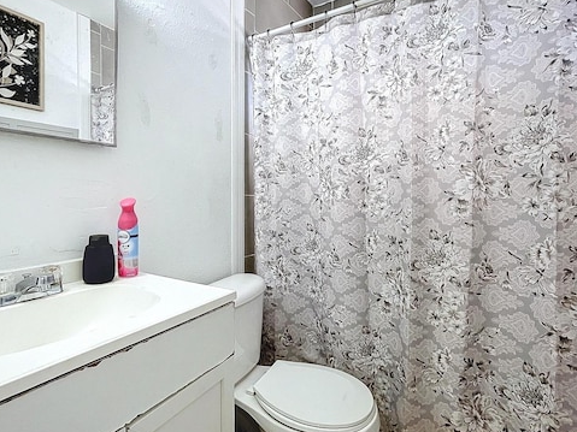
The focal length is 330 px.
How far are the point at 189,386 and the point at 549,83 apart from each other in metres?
1.33

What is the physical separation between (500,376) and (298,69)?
1.41 m

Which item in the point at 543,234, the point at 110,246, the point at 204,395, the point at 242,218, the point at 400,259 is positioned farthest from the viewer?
the point at 242,218

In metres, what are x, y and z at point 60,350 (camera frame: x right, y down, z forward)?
(-0.34, 0.20, 0.49)

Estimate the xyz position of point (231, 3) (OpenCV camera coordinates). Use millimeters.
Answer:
(-255, -955, 1406)

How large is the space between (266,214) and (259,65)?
701mm

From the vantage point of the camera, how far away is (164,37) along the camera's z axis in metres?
1.10

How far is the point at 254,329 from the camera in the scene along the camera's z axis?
4.32 feet

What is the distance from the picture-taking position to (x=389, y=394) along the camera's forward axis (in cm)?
137

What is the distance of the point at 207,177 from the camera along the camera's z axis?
1318mm

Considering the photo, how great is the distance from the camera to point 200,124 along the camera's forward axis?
1273 millimetres

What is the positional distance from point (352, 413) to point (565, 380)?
688 mm

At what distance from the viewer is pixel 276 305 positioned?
1568 millimetres

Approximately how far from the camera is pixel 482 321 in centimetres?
120

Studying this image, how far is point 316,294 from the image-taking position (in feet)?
4.87

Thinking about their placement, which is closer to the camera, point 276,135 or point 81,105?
point 81,105

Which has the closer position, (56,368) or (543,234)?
(56,368)

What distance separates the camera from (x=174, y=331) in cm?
65

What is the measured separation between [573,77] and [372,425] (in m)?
1.25

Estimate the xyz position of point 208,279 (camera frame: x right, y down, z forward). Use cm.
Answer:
(-32, 25, 133)

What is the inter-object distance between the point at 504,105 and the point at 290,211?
2.92 ft

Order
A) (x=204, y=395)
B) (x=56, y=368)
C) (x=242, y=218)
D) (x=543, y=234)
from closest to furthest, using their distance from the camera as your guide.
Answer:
(x=56, y=368) < (x=204, y=395) < (x=543, y=234) < (x=242, y=218)
